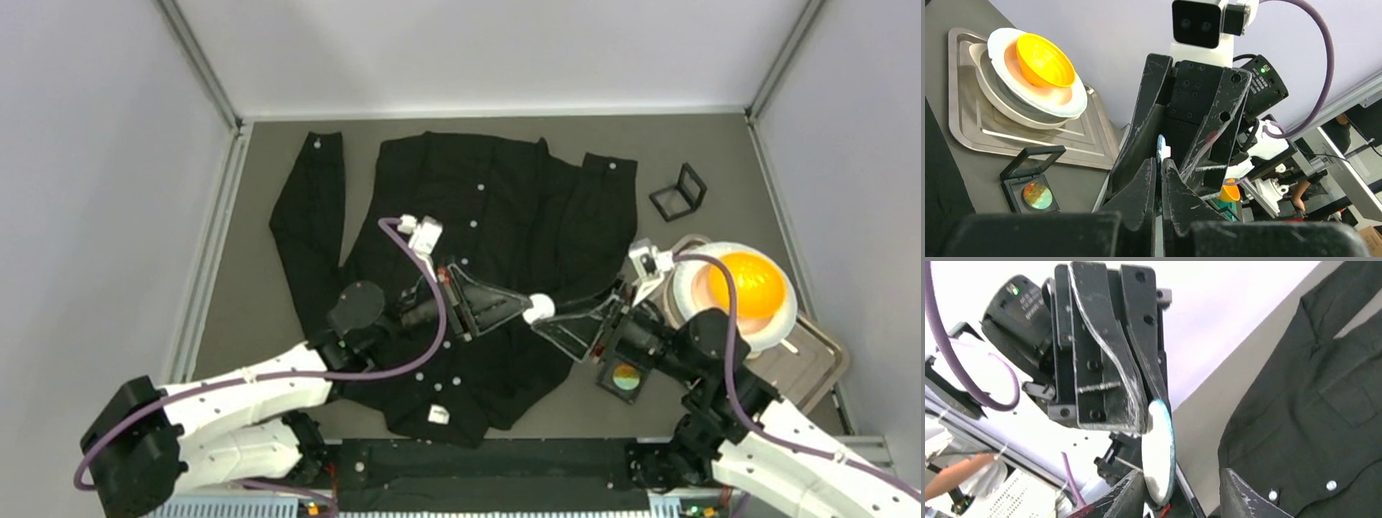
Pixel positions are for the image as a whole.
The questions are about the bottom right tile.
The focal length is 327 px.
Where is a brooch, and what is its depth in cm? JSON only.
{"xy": [1159, 448], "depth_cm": 12.9}
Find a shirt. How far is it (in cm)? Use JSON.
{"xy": [1365, 396], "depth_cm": 42.6}
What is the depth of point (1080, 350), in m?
0.196
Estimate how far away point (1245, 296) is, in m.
0.791
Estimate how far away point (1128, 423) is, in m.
0.153
